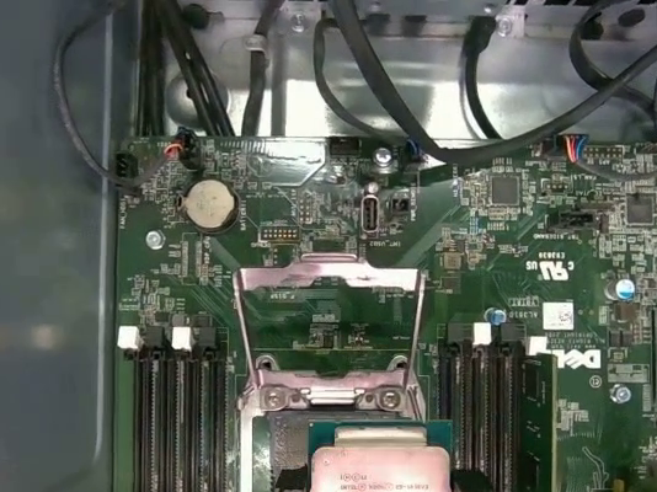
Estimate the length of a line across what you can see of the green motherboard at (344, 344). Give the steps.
Actual size ≈ 20.9 cm
Edges: (144, 344), (655, 344)
Size in pixels = 655 - 144 = 511 px
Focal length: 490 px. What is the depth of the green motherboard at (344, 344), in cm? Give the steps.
Distance = focal length · actual size / size in pixels = 490 · 20.9 / 511 = 20.0 cm
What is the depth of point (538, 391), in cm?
18.2
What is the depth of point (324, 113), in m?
0.219
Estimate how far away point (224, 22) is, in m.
0.221
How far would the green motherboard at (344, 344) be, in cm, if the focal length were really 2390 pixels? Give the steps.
Distance = focal length · actual size / size in pixels = 2390 · 20.9 / 511 = 97.8 cm
